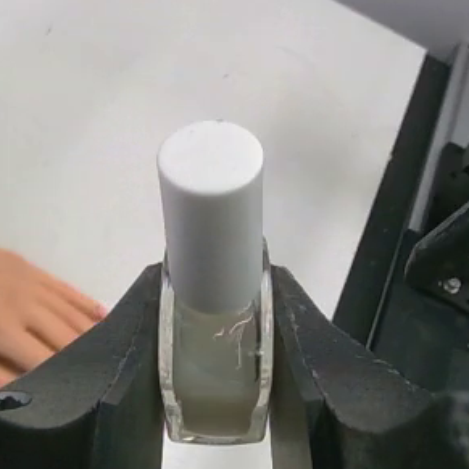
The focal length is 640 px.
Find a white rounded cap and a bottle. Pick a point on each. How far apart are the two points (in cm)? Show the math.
White rounded cap: at (210, 163), depth: about 8.6 cm
Bottle: at (216, 278), depth: about 9.6 cm
Difference across the image: about 1.7 cm
Depth difference = 9.6 - 8.6 = 1.0 cm
Distance = sqrt(difference across the image^2 + depth difference^2) = sqrt(1.7^2 + 1.0^2) = 2.0 cm
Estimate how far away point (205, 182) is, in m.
0.084
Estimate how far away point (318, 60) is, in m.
0.684
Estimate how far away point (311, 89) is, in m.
0.654
